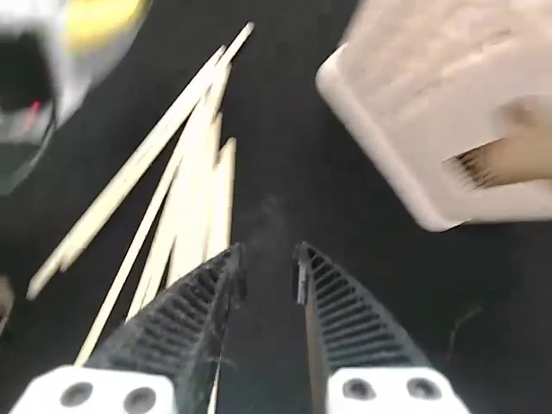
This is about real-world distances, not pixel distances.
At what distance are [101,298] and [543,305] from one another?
0.964 ft

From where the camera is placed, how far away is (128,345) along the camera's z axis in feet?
0.289

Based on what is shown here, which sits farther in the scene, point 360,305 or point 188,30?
point 188,30

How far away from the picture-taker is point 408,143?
234mm

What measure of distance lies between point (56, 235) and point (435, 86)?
225mm

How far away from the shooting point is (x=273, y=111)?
25.7cm

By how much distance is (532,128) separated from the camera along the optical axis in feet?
0.508

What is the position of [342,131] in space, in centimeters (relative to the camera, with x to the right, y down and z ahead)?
(4.9, -4.7, 26.3)

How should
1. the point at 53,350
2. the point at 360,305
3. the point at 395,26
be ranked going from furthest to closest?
the point at 53,350, the point at 395,26, the point at 360,305

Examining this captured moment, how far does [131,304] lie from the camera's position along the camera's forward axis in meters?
0.239

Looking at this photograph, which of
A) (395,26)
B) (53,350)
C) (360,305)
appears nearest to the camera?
(360,305)

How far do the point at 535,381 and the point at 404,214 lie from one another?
14.6cm

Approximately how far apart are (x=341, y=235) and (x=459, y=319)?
98mm

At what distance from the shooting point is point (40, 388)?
0.240 ft

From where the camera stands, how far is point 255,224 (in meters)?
0.252

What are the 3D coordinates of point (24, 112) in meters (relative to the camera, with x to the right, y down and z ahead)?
(-0.150, -0.054, 0.239)

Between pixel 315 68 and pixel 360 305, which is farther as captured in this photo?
pixel 315 68

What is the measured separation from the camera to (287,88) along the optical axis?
25.8 cm

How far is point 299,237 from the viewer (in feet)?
0.836

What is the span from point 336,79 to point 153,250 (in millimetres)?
159

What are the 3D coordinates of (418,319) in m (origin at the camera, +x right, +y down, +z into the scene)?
(0.098, 0.078, 0.260)

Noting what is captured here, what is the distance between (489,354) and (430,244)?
83mm

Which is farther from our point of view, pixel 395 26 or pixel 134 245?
pixel 134 245
